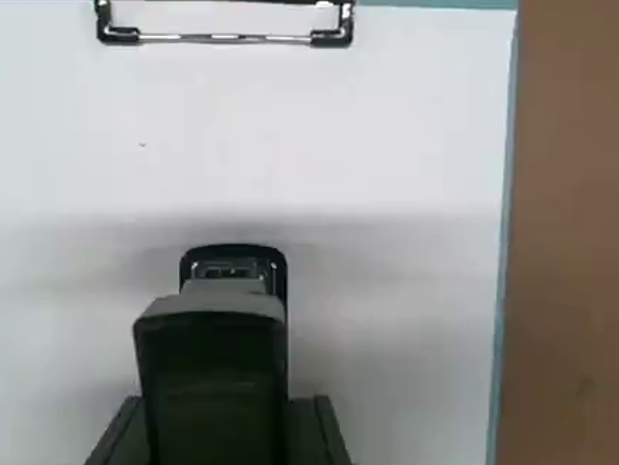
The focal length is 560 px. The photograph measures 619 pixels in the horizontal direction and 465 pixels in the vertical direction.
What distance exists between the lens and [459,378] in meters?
0.227

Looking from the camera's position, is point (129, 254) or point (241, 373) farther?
point (129, 254)

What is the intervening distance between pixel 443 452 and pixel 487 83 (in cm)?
14.8

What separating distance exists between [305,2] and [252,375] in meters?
0.153

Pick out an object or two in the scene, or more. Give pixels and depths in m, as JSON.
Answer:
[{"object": "stapler", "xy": [215, 373], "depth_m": 0.109}]

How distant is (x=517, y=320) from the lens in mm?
229

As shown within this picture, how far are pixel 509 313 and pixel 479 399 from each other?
37 mm

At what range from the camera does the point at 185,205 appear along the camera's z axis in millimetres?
213

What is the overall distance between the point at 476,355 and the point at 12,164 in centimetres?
19.8

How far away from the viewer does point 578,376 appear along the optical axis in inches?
9.18

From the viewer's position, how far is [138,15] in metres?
0.206

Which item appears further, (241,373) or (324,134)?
(324,134)

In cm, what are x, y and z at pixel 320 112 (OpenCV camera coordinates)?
(0.4, -4.6, 21.5)

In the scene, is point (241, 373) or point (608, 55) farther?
point (608, 55)

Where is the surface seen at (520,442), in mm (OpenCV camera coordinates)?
(87, 87, 233)

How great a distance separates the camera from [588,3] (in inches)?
8.83

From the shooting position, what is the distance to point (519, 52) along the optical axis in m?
0.223

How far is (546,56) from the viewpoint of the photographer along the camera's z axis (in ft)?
0.735
